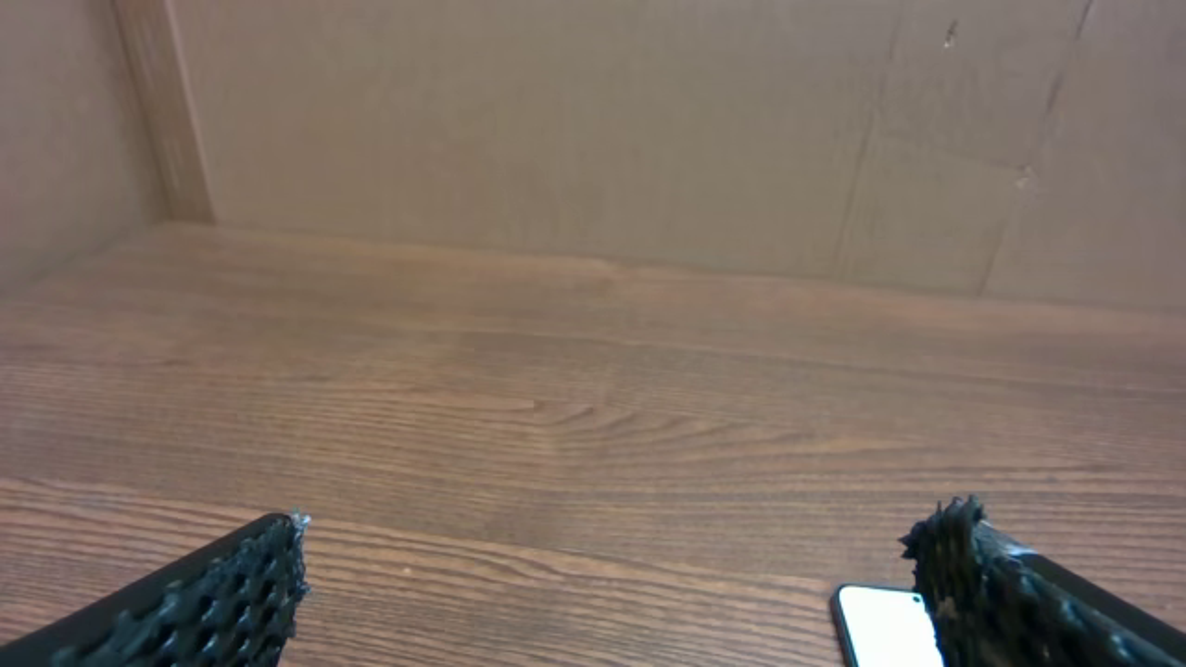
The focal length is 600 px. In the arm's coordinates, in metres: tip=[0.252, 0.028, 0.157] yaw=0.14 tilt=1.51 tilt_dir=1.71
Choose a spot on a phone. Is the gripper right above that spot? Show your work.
Phone: at (883, 621)
Going straight down, the gripper lands: below the image
Gap right in the image ≈ 0.144 m
Gap up in the image ≈ 0.108 m
Image right, in the arm's axes = (cos(yaw), sin(yaw)) = (cos(0.14), sin(0.14)) = (0.990, 0.140)
Image up, in the arm's axes = (-sin(yaw), cos(yaw)) = (-0.140, 0.990)
Move = gap right · image right + gap up · image up = 0.144 · (0.990, 0.140) + 0.108 · (-0.140, 0.990) = (0.127, 0.127) m
Goal = tip + move = (0.252, 0.028) + (0.127, 0.127) = (0.379, 0.155) m
Length of the move = √(0.127² + 0.127²) = 0.180 m
Lined up (within 0.02 m)? 0.180 ≥ 0.02, so no
